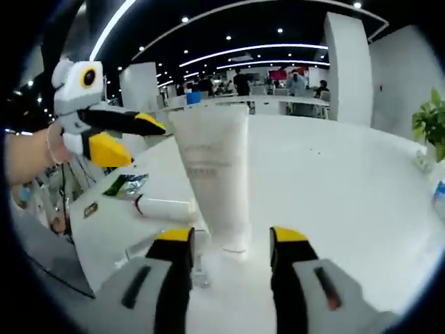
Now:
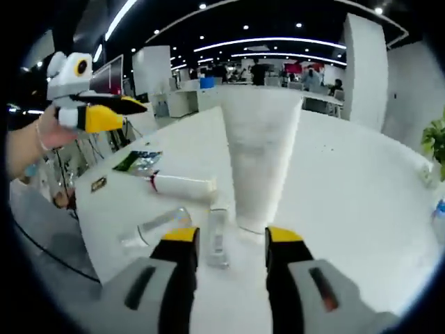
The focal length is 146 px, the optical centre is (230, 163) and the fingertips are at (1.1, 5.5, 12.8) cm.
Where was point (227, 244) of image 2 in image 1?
[208, 264]
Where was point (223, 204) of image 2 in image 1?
[203, 225]
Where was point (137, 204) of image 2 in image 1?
[124, 228]
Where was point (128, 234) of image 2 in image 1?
[117, 257]
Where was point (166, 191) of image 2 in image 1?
[151, 214]
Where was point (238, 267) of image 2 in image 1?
[219, 285]
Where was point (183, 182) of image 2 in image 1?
[167, 204]
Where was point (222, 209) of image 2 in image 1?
[202, 230]
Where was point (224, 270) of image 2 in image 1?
[205, 289]
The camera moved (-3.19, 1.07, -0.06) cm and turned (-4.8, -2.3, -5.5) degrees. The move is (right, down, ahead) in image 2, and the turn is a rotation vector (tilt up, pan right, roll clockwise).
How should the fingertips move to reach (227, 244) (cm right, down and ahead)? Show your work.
In image 1: (208, 264)
Lens distortion: too large to triangulate
Estimated depth ≈ 18.1 cm
Right of the camera ≈ -0.3 cm
Down from the camera ≈ 11.4 cm
Offset = (right, down, depth) - fingertips = (-0.3, 11.4, 18.1) - (1.1, 5.5, 12.8) = (-1.4, 5.9, 5.3) cm
Between the fingers? no
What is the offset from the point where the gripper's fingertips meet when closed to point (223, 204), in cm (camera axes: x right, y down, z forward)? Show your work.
In image 1: (203, 225)
Lens distortion: too large to triangulate
Estimated depth ≈ 21.4 cm
Right of the camera ≈ -1.0 cm
Down from the camera ≈ 6.3 cm
Offset = (right, down, depth) - fingertips = (-1.0, 6.3, 21.4) - (1.1, 5.5, 12.8) = (-2.1, 0.8, 8.6) cm
Between the fingers? no
